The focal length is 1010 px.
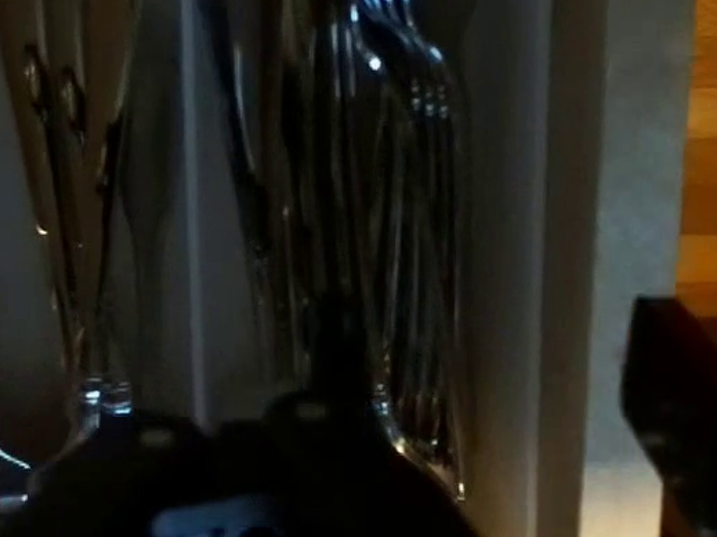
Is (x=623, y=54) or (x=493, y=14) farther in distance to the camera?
(x=493, y=14)

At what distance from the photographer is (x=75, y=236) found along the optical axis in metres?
0.238

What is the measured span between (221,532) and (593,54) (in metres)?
0.120

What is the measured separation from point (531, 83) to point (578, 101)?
0.050 feet

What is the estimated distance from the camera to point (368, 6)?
0.222 metres

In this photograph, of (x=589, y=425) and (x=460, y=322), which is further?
(x=460, y=322)

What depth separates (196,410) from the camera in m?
0.246

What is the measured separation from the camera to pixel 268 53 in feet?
0.756

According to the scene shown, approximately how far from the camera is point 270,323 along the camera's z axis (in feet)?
0.802

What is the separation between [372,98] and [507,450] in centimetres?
8.6

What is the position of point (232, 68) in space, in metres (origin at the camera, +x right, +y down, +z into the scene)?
(-0.029, -0.046, 0.231)

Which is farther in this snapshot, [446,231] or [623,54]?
[446,231]

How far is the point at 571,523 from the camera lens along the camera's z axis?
210mm

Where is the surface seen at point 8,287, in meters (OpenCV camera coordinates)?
(-0.084, 0.005, 0.239)

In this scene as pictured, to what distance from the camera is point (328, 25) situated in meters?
0.229

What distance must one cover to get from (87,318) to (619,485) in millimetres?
127

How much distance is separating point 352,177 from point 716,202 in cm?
90.0

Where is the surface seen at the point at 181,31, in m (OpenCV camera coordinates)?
(-0.041, -0.054, 0.229)

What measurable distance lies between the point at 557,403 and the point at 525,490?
0.026m

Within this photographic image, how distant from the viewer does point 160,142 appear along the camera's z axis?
234 millimetres

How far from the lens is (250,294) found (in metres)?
0.243
